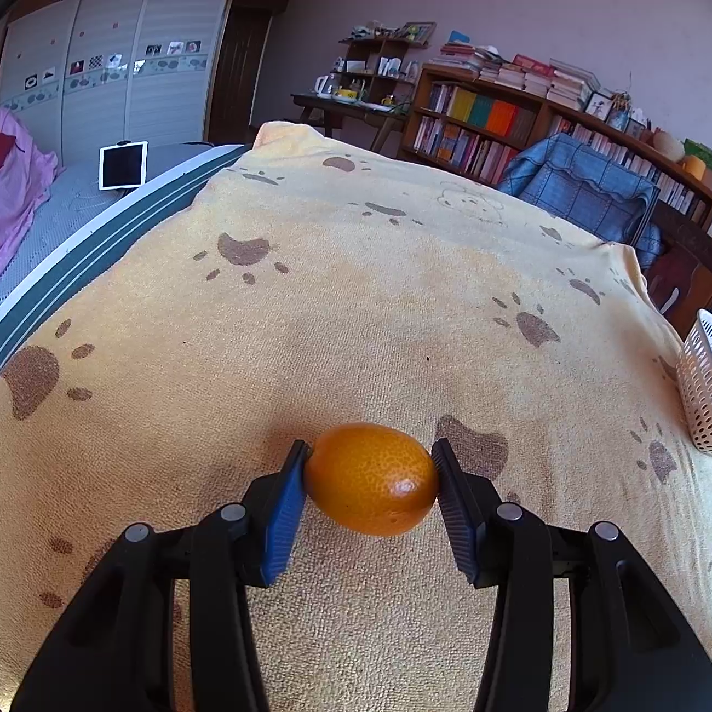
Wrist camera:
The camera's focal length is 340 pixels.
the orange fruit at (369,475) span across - 0.041 m
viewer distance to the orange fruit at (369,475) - 0.094 m
